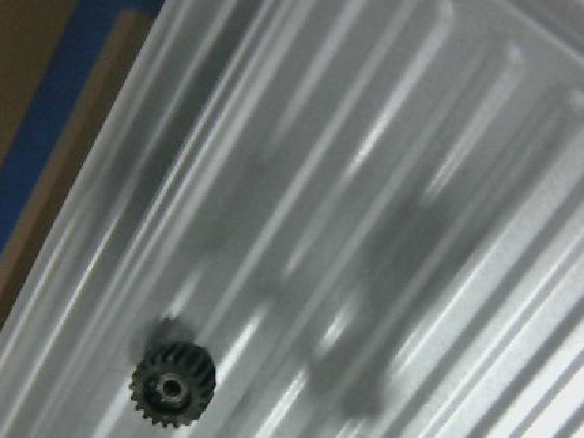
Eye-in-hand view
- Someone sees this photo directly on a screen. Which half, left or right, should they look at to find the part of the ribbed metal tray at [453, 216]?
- Right
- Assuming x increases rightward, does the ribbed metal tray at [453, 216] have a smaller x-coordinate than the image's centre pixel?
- No
